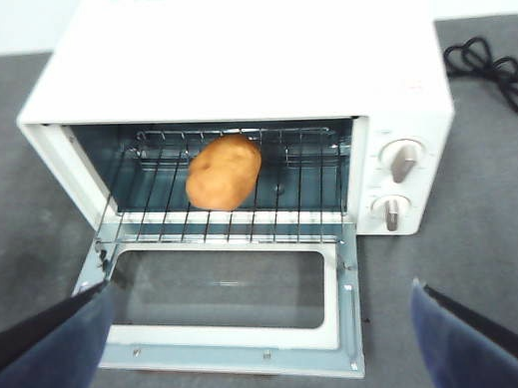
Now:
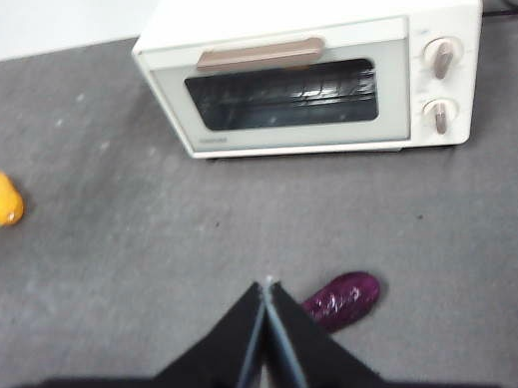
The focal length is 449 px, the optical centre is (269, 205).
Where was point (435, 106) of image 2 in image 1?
[387, 202]
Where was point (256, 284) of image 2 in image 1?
on the gripper
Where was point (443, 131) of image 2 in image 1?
[394, 228]
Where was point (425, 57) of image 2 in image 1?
[383, 156]
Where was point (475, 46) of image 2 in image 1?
[438, 151]
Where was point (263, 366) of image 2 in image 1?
on the gripper
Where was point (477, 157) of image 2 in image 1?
[424, 246]
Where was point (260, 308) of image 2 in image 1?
on the gripper
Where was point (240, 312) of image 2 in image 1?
on the gripper
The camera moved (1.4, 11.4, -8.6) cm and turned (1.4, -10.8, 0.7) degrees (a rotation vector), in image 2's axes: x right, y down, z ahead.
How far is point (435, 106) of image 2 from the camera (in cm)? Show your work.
In image 1: (387, 202)
Lens distortion: small
Without the rotation = (387, 202) rotated by (-1.4, 10.8, -0.7) degrees = (483, 211)
Disparity in y = 211 - 106 = 105 px
Pixels from centre = 211 - 205 = 6 px
Depth = (focal length × move down - pixels from centre × move ahead) / disparity = (449 × 11.4 - 6 × (-8.6)) / 105 = (5118.6 - (-51.6)) / 105 = 5170.2 / 105 = 49.2 cm
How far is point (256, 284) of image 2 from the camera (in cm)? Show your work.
In image 1: it moves with the camera, so can't triangulate
Depth ≈ 13.6 cm
